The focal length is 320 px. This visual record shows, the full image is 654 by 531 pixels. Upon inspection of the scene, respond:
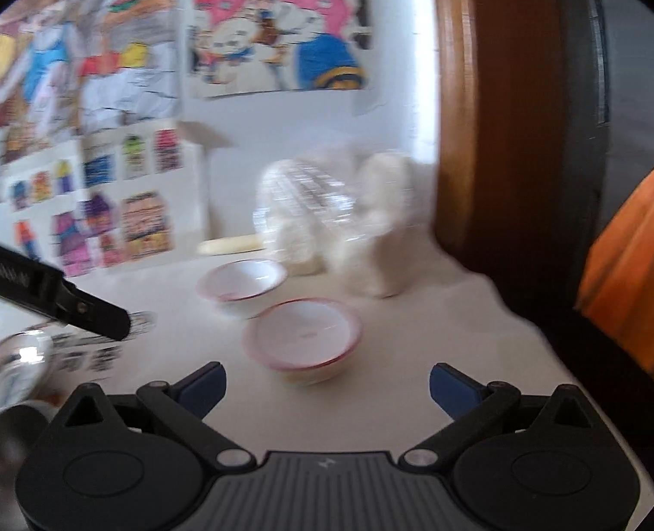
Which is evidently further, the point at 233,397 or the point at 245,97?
the point at 245,97

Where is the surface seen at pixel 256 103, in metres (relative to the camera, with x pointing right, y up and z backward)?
(-0.100, 0.236, -0.411)

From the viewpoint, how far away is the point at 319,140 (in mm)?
461

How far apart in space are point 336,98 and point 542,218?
0.396m

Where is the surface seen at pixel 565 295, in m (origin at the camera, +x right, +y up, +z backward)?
(0.440, -0.046, -0.468)

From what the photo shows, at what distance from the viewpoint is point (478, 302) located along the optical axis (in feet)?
1.086

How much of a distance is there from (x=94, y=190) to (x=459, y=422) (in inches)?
20.76

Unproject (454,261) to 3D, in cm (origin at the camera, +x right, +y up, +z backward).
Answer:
(19.2, 0.8, -45.7)

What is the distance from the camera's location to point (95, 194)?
0.389m

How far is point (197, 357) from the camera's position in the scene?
28.0 cm

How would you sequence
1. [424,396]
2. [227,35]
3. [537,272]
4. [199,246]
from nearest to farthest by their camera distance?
[424,396], [227,35], [199,246], [537,272]

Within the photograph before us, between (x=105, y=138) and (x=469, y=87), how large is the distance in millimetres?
512

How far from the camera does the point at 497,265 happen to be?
1.526ft

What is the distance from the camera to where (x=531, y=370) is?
0.235m

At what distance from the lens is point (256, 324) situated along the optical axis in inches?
10.50

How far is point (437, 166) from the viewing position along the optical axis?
456 mm

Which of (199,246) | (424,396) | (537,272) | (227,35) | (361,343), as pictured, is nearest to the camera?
(424,396)

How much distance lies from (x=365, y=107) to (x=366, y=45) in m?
0.107

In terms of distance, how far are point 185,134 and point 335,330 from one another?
0.347 meters

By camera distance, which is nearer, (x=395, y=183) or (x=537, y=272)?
(x=395, y=183)

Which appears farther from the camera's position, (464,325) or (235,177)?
(235,177)

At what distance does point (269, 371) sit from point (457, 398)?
0.651ft

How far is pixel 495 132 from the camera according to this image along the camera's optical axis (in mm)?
370
